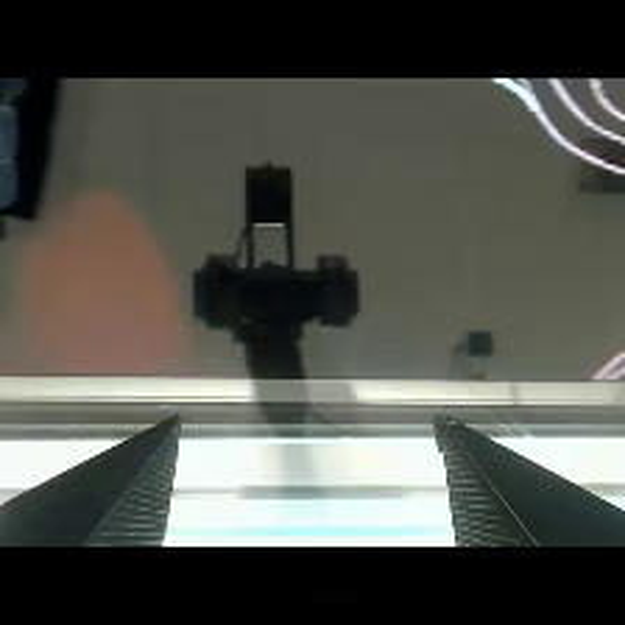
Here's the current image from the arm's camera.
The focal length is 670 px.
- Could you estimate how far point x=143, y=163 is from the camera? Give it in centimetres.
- 32.0 centimetres
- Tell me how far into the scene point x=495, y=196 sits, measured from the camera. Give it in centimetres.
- 32.8 centimetres
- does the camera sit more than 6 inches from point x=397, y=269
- yes
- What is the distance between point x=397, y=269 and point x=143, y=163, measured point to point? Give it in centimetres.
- 13.4 centimetres
